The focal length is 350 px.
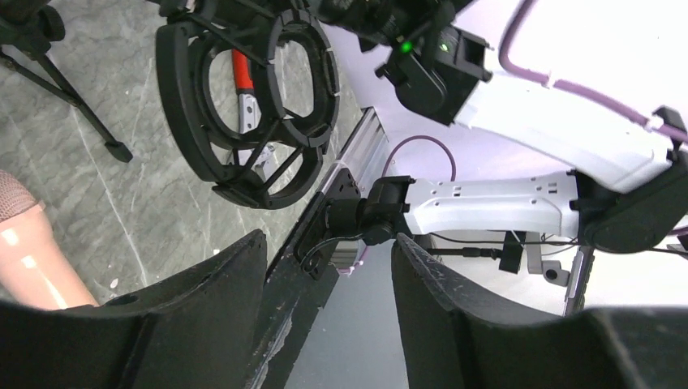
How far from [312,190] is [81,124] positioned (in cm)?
31.2

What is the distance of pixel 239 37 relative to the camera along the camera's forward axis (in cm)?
19.5

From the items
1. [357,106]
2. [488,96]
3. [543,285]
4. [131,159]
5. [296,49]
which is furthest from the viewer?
[543,285]

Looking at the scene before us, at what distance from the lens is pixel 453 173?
0.78m

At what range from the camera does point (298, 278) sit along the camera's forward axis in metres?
0.49

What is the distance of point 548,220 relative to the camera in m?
0.38

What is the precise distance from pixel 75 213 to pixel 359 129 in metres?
0.50

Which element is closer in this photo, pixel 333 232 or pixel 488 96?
pixel 488 96

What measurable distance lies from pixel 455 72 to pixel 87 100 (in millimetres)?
306

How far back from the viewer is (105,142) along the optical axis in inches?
11.81

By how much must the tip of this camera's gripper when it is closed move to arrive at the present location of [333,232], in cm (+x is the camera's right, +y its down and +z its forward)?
(-0.9, 3.7, 39.1)

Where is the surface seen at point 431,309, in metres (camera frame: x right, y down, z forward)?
(0.021, 0.027, 0.084)

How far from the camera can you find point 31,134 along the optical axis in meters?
0.26

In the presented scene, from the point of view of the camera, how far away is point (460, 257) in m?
0.87

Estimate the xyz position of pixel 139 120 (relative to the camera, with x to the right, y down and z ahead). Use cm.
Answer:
(-19.1, -7.2, 32.6)

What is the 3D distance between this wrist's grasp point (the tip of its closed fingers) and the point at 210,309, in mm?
72

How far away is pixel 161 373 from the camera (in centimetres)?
6.1

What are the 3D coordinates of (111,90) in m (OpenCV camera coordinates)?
(-0.205, -0.094, 0.307)

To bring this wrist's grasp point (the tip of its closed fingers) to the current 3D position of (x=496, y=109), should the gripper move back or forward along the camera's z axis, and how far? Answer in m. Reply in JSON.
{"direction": "forward", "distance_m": 0.152}

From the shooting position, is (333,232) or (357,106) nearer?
(333,232)

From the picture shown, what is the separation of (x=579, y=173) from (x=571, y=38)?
0.919 feet

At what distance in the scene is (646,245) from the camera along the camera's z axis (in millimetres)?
342

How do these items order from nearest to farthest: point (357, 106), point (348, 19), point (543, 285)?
point (348, 19), point (357, 106), point (543, 285)

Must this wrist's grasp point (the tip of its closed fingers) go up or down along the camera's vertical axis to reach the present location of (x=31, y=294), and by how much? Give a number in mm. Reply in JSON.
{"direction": "down", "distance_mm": 46}

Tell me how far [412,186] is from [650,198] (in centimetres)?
24.7

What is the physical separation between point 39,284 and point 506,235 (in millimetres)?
788

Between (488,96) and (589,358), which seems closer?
(589,358)
